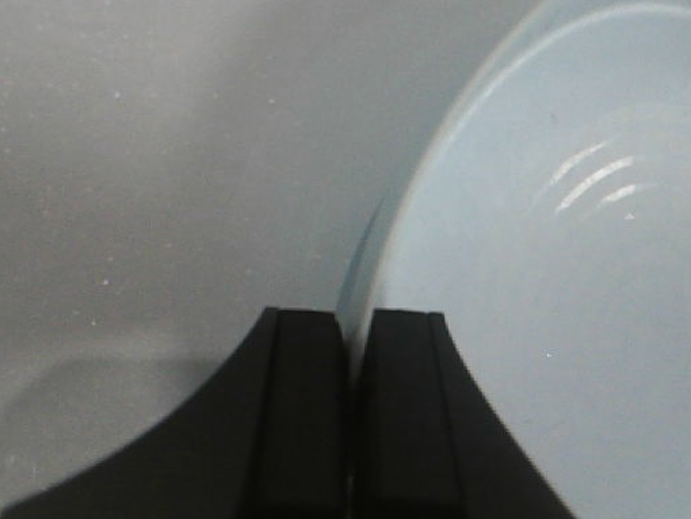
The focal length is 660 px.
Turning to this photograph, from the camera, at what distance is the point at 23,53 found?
11.6 centimetres

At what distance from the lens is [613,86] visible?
15.5cm

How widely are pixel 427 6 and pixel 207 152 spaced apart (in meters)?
0.059

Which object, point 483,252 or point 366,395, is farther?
point 483,252

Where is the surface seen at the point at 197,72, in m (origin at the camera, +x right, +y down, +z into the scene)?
(-0.029, -0.036, 0.128)

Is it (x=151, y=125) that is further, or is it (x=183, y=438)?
(x=151, y=125)

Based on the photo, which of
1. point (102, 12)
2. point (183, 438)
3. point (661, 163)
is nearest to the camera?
point (183, 438)

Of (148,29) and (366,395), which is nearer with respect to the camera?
(366,395)

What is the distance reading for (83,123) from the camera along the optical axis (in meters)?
0.122

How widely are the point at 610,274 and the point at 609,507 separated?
6.4 cm

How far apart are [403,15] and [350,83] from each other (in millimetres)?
19

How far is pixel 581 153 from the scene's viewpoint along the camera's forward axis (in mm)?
156

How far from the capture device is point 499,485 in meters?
0.075

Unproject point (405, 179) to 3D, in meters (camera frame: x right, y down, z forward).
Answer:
(0.014, -0.018, 0.151)

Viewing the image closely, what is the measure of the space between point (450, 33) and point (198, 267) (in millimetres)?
76

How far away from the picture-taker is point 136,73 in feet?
0.407

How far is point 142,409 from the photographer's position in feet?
0.457

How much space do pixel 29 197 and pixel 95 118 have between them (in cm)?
1.8

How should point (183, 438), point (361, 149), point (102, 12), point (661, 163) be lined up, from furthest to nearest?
point (661, 163) > point (361, 149) > point (102, 12) > point (183, 438)

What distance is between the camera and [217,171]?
0.134 metres

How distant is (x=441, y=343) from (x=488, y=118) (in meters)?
0.059

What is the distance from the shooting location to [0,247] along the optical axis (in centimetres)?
12.2

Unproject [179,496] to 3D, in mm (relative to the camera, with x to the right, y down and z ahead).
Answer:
(-16, 23, 68)
